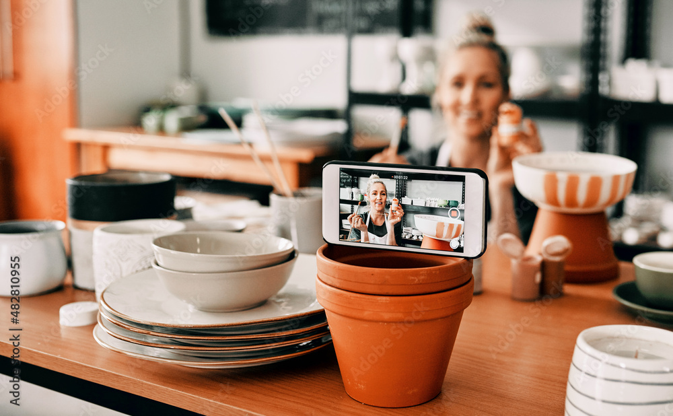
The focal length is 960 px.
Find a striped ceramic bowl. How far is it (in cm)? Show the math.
Location: (574, 180)
Edge pixels: (515, 178), (632, 181)
Span in the image = sqrt((632 - 515)**2 + (181 - 178)**2) = 117 px
Physical span ~ 15.3 cm
Distance from the camera = focal length * physical span / span in the image = 960 * 15.3 / 117 = 125.5 cm
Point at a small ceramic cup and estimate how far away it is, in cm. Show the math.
Location: (126, 248)
Edge pixels: (93, 272), (172, 219)
Span in the image = sqrt((172 - 93)**2 + (272 - 219)**2) = 95 px
Physical span ~ 10.9 cm
Distance from the camera = focal length * physical span / span in the image = 960 * 10.9 / 95 = 110.1 cm
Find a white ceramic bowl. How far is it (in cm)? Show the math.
Location: (226, 287)
Edge pixels: (167, 289), (287, 281)
Span in the image = sqrt((287 - 167)**2 + (289 - 281)**2) = 120 px
Physical span ~ 11.9 cm
Distance from the camera = focal length * physical span / span in the image = 960 * 11.9 / 120 = 95.2 cm
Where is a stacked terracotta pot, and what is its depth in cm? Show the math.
Location: (392, 320)
Edge pixels: (377, 250), (412, 404)
Span in the image = sqrt((412 - 377)**2 + (404 - 250)**2) = 158 px
Physical span ~ 14.0 cm
Distance from the camera = focal length * physical span / span in the image = 960 * 14.0 / 158 = 85.1 cm
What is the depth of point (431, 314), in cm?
82.8
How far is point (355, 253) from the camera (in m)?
0.914
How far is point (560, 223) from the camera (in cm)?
128.8
